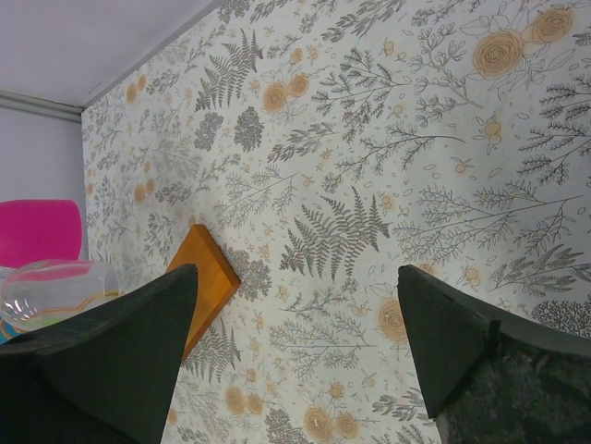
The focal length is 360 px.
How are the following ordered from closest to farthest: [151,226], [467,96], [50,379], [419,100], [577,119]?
[50,379] → [577,119] → [467,96] → [419,100] → [151,226]

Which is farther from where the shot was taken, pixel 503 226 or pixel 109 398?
pixel 503 226

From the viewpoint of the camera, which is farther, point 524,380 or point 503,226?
point 503,226

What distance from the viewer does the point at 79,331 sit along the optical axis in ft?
0.260

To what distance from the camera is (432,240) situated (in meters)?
0.351

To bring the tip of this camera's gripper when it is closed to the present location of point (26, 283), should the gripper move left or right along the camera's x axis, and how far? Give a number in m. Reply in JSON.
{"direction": "left", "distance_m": 0.254}

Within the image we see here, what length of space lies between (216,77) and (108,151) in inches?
14.32

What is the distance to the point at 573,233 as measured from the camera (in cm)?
28.3

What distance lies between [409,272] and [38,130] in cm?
98.2

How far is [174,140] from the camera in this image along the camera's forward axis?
0.619 m

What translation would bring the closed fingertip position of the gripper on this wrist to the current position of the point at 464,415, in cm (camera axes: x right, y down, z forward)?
(4.2, 2.9, -5.9)

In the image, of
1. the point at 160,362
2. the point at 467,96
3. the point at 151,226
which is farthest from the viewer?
the point at 151,226

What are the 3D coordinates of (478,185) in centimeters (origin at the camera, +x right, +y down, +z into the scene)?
(16.4, -3.7, 32.6)

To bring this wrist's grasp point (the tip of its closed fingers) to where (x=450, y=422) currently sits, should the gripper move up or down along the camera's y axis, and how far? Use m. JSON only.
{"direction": "down", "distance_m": 0.035}

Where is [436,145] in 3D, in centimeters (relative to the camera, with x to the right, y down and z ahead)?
(13.3, -7.8, 34.9)

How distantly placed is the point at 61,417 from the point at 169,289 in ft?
0.173

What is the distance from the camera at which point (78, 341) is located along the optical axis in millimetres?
72

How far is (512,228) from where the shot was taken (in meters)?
0.310

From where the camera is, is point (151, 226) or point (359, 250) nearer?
point (359, 250)

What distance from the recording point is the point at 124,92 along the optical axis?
73.1 cm

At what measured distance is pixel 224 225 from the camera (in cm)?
53.8

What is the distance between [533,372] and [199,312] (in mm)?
528

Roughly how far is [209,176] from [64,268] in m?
0.253

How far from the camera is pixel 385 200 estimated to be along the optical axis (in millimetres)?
382

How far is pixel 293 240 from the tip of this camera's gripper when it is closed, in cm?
30.9

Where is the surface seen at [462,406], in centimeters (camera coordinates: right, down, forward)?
(4.1, 4.6, 9.1)

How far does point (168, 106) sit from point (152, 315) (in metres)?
0.607
